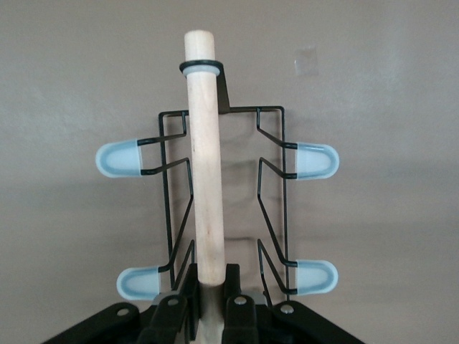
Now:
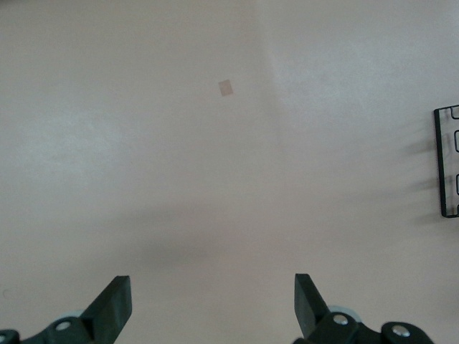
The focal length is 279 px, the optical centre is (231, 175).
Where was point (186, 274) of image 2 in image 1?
out of view
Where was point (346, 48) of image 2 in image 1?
out of view
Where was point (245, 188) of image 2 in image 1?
[307, 255]
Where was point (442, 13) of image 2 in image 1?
out of view
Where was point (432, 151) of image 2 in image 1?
out of view
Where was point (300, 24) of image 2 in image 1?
out of view
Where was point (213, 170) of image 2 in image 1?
[254, 213]
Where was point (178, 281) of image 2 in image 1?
out of view
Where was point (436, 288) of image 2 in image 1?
out of view
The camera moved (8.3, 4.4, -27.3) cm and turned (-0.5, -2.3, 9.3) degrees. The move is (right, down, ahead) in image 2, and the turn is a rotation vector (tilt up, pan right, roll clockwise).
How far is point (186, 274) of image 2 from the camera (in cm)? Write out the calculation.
Same point in image 1: out of view, so can't triangulate
Depth by eye ≈ 61.5 cm
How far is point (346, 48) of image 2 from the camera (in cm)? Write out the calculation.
Same point in image 1: out of view, so can't triangulate
Depth by eye ≈ 54.5 cm
